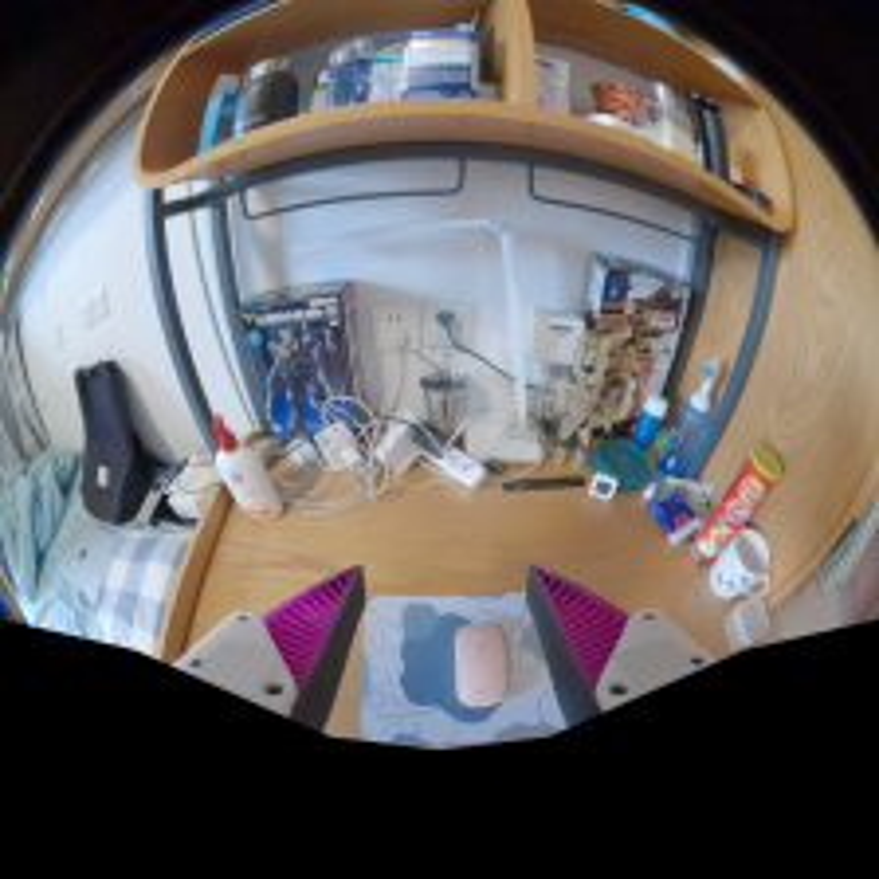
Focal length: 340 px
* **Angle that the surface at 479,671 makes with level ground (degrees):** 9
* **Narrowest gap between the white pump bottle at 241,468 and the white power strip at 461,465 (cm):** 27
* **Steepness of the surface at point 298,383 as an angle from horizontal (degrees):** 89
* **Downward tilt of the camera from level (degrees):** 41
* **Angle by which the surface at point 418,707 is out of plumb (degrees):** 89
